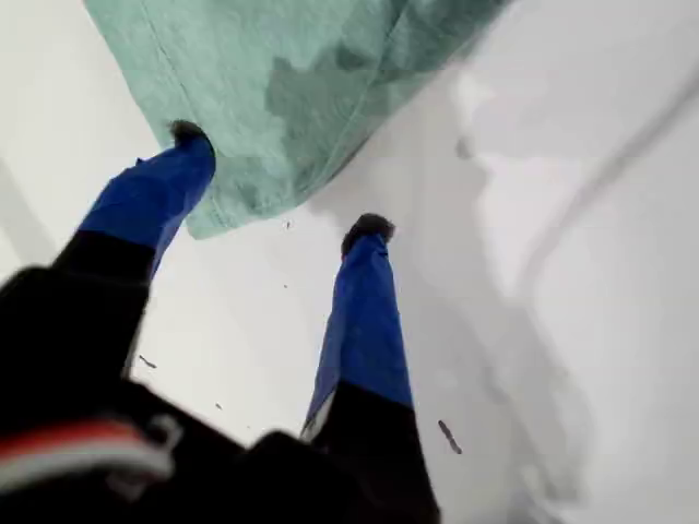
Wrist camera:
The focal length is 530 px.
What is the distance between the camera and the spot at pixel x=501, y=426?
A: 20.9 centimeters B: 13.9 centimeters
A
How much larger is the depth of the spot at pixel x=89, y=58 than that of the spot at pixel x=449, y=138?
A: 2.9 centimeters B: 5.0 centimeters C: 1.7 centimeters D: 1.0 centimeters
B
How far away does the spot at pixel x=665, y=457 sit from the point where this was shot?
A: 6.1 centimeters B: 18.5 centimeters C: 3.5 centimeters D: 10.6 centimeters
B
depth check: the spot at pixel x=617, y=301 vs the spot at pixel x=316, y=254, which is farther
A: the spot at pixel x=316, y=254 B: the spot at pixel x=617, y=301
A
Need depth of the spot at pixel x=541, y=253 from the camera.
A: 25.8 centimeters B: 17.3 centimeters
B
